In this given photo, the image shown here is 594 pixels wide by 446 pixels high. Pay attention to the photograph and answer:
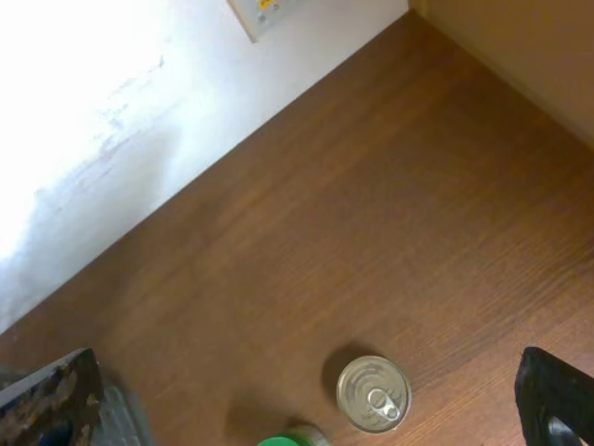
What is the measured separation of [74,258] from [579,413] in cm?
65.1

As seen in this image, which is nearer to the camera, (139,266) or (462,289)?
(462,289)

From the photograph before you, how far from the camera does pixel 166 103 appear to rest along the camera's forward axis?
0.487 metres

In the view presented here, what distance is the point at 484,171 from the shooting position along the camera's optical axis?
0.475 metres

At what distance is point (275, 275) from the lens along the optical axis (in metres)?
0.521

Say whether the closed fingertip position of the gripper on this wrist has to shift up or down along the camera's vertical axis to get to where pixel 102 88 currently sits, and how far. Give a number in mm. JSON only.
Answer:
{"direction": "up", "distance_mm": 176}

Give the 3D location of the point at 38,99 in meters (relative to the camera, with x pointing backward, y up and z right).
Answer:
(-0.404, 0.122, -0.255)

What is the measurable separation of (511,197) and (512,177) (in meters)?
0.025

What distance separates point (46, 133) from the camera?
433mm

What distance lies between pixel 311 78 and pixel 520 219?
343 mm

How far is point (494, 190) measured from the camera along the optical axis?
464 mm

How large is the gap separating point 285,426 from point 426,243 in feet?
0.875

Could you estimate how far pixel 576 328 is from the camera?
394mm

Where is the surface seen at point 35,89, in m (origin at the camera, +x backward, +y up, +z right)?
(-0.395, 0.129, -0.253)

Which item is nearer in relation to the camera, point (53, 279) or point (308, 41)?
point (308, 41)

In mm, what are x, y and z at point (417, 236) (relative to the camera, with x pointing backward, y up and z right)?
(-477, -16, 145)

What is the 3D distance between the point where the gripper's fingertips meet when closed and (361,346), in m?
0.385

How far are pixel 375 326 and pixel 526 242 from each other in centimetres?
19.3

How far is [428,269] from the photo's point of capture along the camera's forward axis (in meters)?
0.460

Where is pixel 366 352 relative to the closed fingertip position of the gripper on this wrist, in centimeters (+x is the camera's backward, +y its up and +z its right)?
(-35.9, -11.2, 7.6)

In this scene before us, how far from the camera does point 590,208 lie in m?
0.424

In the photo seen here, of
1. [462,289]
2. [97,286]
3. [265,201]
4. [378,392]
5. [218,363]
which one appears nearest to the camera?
[378,392]

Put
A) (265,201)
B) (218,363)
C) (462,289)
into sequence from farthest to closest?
1. (265,201)
2. (218,363)
3. (462,289)

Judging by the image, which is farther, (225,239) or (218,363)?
(225,239)

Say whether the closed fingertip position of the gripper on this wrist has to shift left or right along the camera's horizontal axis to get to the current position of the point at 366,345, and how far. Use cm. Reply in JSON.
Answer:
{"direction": "right", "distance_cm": 7.7}

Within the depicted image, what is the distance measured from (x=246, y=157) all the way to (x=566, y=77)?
41.0 centimetres

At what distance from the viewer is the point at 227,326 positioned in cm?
52.0
